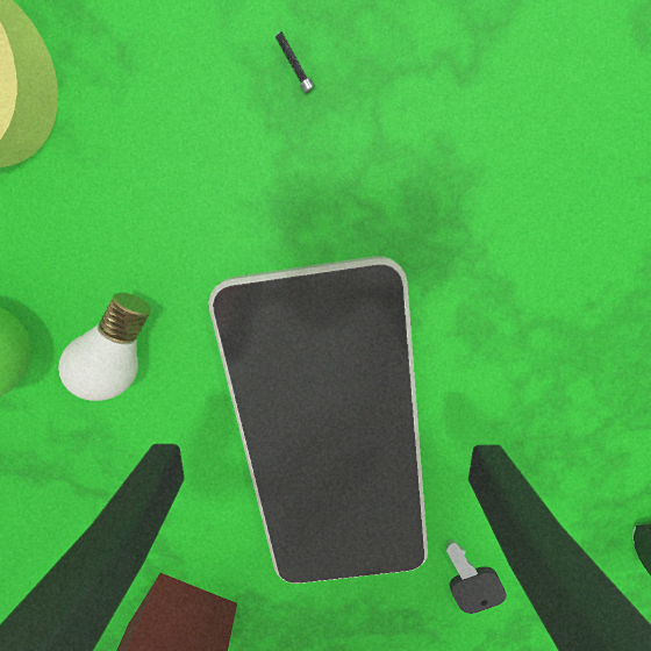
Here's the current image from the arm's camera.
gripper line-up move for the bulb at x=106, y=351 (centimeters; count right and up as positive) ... [-8, 2]
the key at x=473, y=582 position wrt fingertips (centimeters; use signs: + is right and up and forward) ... [8, -12, 5]
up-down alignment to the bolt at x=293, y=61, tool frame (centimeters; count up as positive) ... 12
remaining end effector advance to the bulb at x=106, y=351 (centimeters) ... 3
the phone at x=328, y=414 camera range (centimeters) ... 17
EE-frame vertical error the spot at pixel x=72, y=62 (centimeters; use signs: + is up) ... 12
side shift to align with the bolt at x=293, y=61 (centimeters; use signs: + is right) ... -1
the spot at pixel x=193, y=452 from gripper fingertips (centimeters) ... 9
